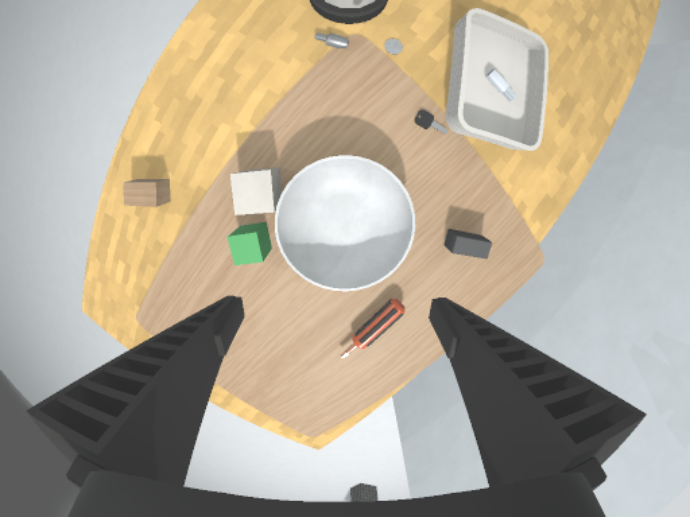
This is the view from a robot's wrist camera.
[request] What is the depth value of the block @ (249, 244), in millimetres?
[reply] around 281 millimetres
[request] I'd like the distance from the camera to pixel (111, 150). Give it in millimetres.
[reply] around 812 millimetres
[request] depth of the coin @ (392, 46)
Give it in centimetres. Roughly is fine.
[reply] around 24 centimetres
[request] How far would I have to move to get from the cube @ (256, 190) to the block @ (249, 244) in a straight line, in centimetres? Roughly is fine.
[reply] around 6 centimetres
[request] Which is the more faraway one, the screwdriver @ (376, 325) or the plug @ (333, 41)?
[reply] the screwdriver
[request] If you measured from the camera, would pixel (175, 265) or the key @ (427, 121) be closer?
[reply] the key @ (427, 121)
